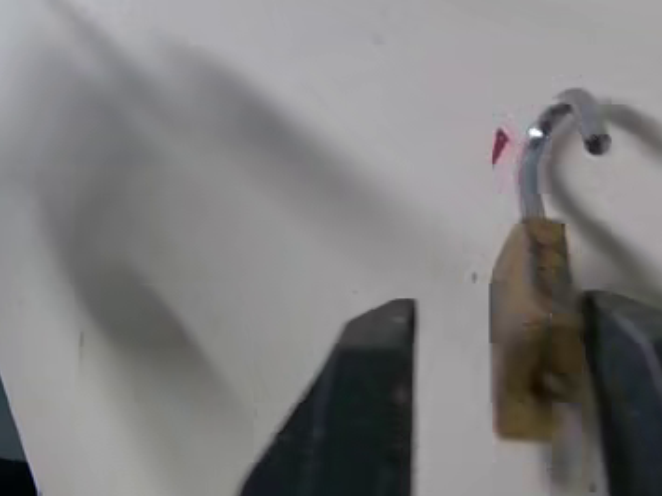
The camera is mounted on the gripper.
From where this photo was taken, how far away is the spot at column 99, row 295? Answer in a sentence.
From the lens, the spot at column 99, row 295 is about 22.9 centimetres away.
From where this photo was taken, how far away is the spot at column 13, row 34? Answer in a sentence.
From the lens, the spot at column 13, row 34 is about 33.0 centimetres away.
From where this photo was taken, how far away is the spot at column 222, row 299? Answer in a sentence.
From the lens, the spot at column 222, row 299 is about 18.6 centimetres away.
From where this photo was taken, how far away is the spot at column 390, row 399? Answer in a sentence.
From the lens, the spot at column 390, row 399 is about 7.4 centimetres away.
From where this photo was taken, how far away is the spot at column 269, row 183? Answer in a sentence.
From the lens, the spot at column 269, row 183 is about 18.2 centimetres away.
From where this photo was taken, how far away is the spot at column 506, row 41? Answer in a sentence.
From the lens, the spot at column 506, row 41 is about 13.7 centimetres away.
